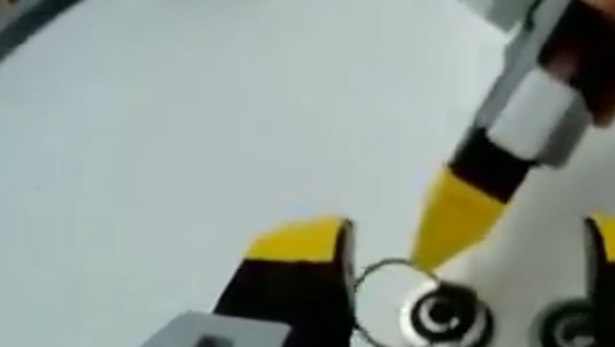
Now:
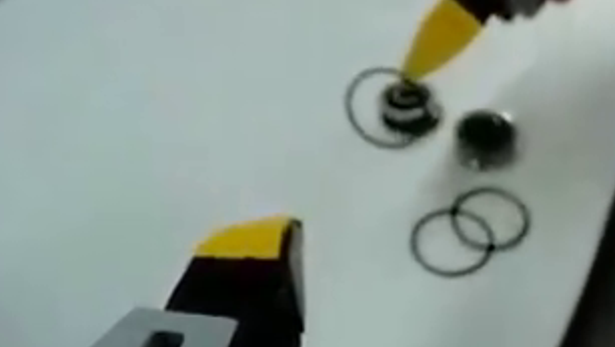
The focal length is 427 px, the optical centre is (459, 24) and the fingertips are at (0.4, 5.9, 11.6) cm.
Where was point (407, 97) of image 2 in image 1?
[447, 317]
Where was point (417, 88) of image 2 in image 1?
[455, 297]
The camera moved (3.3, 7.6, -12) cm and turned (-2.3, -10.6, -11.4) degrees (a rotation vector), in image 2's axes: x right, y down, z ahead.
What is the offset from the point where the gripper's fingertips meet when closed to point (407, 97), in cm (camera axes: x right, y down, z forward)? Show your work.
Same point in image 1: (447, 317)
Lens distortion: too large to triangulate
Estimated depth ~ 29.0 cm
Right of the camera = (x - centre x) * depth / focal length = (407 - 459) * 29.0 / 427 = -3.5 cm
Down from the camera = (y - centre y) * depth / focal length = (97 - 24) * 29.0 / 427 = 5.0 cm
Offset = (right, down, depth) - fingertips = (-3.5, 5.0, 29.0) - (0.4, 5.9, 11.6) = (-3.9, -0.9, 17.4) cm
Between the fingers? no
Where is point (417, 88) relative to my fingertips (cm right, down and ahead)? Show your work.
Same point in image 1: (455, 297)
Lens distortion: too large to triangulate
Estimated depth ~ 29.7 cm
Right of the camera = (x - centre x) * depth / focal length = (417 - 459) * 29.7 / 427 = -2.9 cm
Down from the camera = (y - centre y) * depth / focal length = (88 - 24) * 29.7 / 427 = 4.5 cm
Offset = (right, down, depth) - fingertips = (-2.9, 4.5, 29.7) - (0.4, 5.9, 11.6) = (-3.3, -1.4, 18.1) cm
Between the fingers? no
